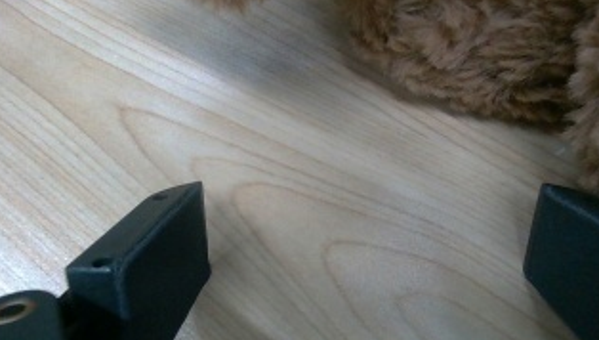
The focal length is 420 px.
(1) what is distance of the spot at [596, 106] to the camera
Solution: Roughly 7.9 centimeters.
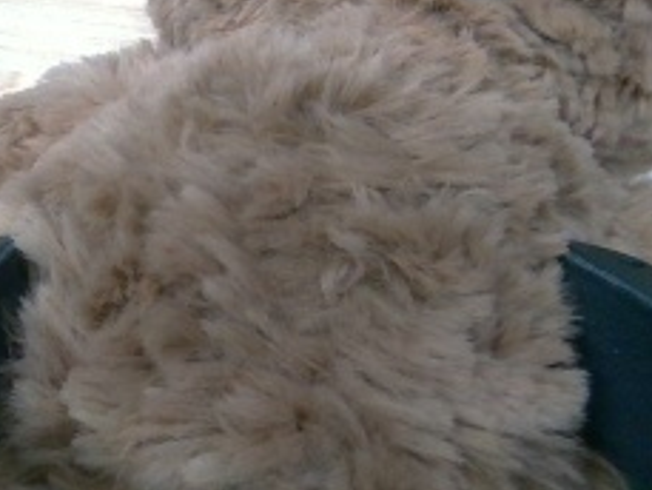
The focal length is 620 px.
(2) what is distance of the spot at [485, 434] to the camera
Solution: Roughly 8.0 centimeters.
